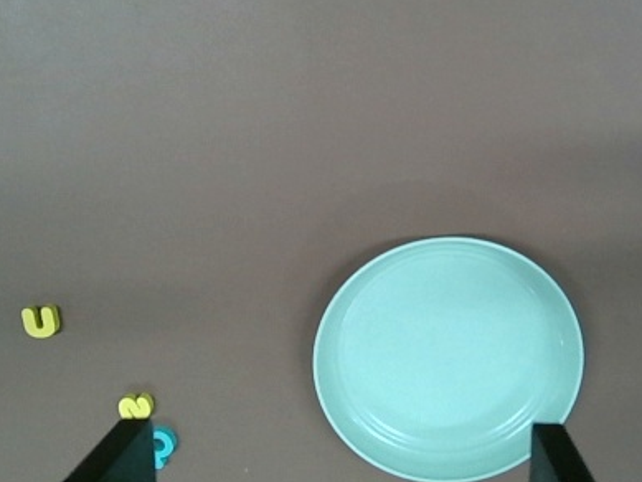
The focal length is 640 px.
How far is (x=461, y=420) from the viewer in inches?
19.69

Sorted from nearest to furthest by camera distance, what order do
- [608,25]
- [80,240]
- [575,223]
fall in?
1. [608,25]
2. [575,223]
3. [80,240]

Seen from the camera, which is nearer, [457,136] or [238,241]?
[457,136]

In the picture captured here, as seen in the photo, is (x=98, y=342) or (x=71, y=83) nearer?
(x=71, y=83)

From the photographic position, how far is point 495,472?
0.49 m

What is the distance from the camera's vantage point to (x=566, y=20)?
1.357 feet

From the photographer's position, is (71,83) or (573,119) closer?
(573,119)

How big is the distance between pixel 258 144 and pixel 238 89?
0.133ft

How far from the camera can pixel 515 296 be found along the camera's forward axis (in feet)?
1.53

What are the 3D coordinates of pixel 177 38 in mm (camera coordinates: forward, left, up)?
(447, 98, 140)

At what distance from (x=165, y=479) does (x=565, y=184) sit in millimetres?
397

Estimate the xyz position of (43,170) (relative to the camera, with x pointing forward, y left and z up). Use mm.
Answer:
(485, 200, 52)

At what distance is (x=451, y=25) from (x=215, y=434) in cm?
36.5

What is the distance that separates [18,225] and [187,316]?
14.1cm

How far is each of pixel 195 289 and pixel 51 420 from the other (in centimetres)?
16.7

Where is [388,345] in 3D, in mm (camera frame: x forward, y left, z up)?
(489, -52, -79)

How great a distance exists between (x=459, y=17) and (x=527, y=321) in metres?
0.23

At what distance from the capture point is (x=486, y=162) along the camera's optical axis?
44.7 centimetres

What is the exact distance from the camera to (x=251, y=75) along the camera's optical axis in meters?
0.45

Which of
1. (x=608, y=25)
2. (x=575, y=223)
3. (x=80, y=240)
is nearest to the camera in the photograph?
(x=608, y=25)

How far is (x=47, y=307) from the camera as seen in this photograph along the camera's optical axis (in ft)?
1.67

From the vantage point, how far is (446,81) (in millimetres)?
434

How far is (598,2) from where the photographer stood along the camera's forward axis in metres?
0.41
